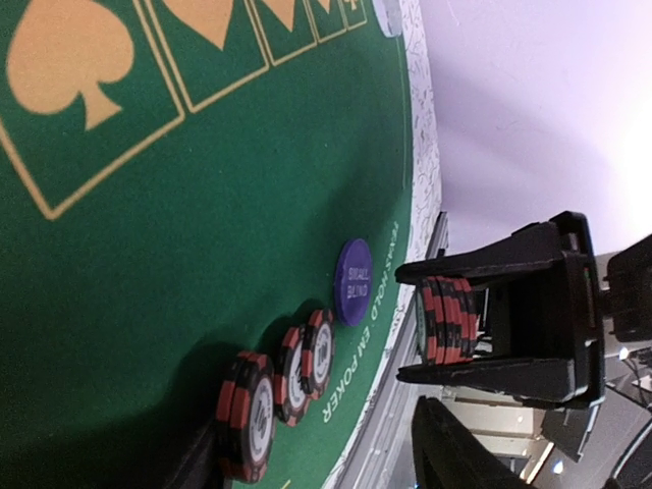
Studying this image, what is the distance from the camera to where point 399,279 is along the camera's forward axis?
155mm

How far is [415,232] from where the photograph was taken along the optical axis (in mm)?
354

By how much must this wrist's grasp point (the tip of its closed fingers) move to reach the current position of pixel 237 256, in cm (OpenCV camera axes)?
(-2.6, -4.7, 0.8)

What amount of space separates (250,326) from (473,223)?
614mm

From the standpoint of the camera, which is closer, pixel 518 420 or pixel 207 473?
pixel 207 473

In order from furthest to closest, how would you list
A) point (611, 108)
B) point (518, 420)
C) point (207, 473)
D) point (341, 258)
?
point (518, 420), point (611, 108), point (341, 258), point (207, 473)

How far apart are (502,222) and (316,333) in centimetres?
59.7

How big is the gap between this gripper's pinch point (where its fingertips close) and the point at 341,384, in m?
0.090

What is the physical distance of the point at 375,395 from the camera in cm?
25.5

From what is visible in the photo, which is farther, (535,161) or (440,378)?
(535,161)

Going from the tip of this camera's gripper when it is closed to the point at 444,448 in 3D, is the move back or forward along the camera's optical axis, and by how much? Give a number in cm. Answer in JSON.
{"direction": "back", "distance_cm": 2.7}

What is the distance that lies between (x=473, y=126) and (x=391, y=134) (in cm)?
37.0

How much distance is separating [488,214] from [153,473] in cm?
66.4

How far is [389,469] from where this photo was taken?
0.320m

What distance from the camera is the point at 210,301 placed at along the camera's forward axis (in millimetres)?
91

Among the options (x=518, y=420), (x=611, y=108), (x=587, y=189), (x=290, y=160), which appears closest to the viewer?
(x=290, y=160)

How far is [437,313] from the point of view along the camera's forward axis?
126mm

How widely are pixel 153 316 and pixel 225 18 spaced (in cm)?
8.6

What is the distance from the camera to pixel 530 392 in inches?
4.80

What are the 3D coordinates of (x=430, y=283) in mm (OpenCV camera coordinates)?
(43, 18, 136)

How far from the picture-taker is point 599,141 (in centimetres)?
45.7

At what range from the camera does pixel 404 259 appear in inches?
11.82

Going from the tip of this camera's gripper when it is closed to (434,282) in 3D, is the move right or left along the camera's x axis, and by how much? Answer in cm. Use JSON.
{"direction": "right", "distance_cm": 4.5}

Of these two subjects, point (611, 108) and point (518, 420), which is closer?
point (611, 108)

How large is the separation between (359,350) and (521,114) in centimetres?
51.3

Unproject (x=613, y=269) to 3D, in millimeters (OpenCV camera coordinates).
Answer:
(170, 17, 154)

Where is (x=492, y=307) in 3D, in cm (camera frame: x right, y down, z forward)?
(10.2, 4.1, 19.1)
